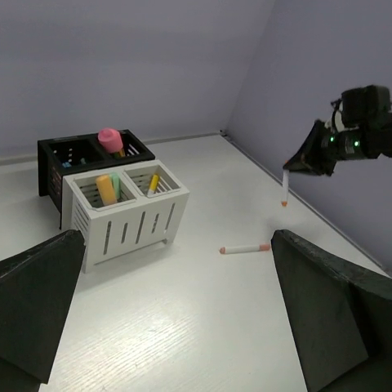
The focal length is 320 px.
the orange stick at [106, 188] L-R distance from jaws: 0.127 meters left
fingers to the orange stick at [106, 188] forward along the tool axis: 0.258 meters
